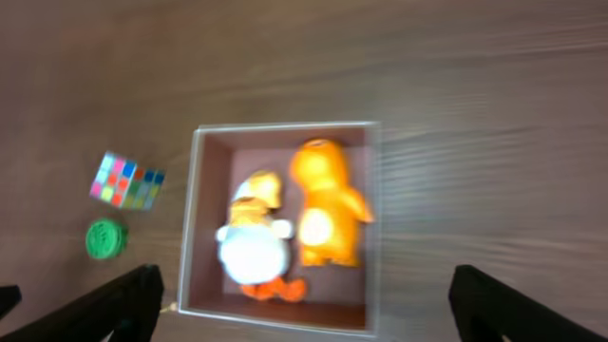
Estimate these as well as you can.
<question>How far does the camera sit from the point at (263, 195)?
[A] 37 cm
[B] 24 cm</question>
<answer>A</answer>
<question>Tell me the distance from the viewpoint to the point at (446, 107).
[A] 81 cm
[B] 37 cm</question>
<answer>B</answer>
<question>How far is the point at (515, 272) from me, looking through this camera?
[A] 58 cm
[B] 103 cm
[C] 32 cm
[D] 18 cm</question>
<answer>C</answer>
